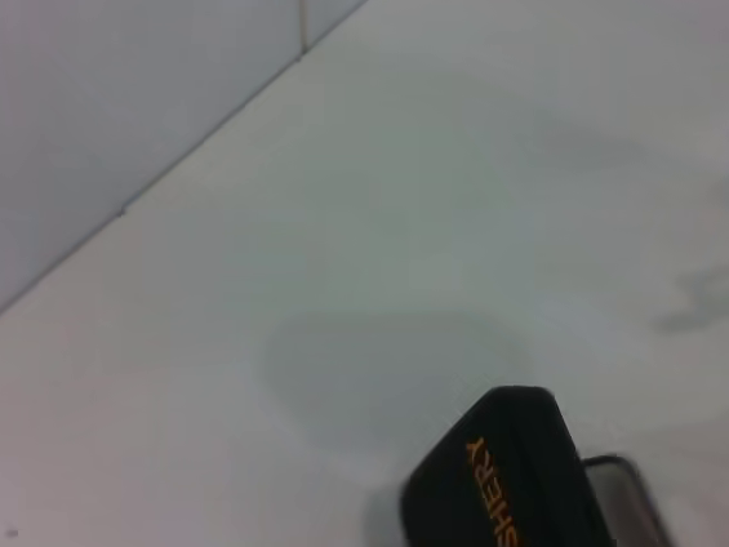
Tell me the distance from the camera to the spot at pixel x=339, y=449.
About 27.3 cm
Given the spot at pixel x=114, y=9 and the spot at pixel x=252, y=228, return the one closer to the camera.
The spot at pixel x=114, y=9
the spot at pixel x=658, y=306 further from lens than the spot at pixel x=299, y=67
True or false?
False
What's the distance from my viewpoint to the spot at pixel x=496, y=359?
About 29.9 cm
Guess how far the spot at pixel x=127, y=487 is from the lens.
About 26.3 cm
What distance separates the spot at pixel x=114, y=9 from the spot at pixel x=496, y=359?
About 18.8 cm
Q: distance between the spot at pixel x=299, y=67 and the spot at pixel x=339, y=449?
About 21.4 cm
